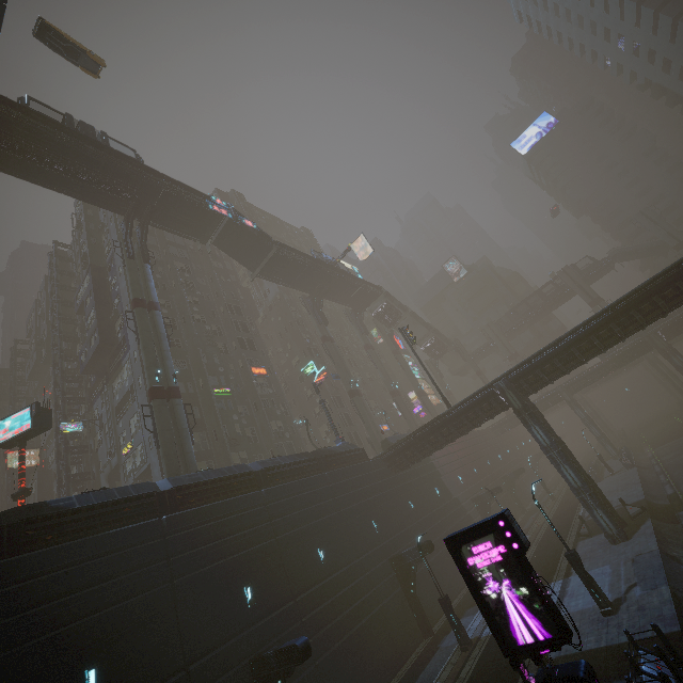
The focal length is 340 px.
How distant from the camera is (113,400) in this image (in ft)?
116

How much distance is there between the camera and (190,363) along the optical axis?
3762 centimetres

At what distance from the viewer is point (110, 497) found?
16.1 meters

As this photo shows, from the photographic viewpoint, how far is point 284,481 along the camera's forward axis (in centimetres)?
2348

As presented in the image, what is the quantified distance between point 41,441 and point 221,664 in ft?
180

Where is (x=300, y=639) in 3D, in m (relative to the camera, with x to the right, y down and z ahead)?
(-1.68, 12.19, 13.95)

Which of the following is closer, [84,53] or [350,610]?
[350,610]

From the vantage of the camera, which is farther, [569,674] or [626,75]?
[626,75]

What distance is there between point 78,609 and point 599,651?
64.5 feet

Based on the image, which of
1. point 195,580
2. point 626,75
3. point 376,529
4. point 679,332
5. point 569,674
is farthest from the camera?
point 626,75

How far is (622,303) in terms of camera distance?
22.1m

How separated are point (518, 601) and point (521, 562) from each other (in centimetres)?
111

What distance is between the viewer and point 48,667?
11547 mm

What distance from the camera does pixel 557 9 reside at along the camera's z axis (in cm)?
6247

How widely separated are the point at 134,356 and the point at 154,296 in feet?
22.5

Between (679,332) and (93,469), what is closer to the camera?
(93,469)

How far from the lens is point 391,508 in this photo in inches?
1128

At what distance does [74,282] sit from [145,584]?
4936 cm

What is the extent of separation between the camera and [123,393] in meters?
33.9

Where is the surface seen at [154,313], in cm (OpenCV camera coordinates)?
(-1634, -247, 2980)

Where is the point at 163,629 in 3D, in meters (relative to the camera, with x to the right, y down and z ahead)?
(-7.36, 11.92, 14.15)

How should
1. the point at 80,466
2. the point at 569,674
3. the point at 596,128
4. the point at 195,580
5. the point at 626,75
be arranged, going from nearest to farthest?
the point at 569,674
the point at 195,580
the point at 80,466
the point at 626,75
the point at 596,128

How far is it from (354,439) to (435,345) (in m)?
29.6
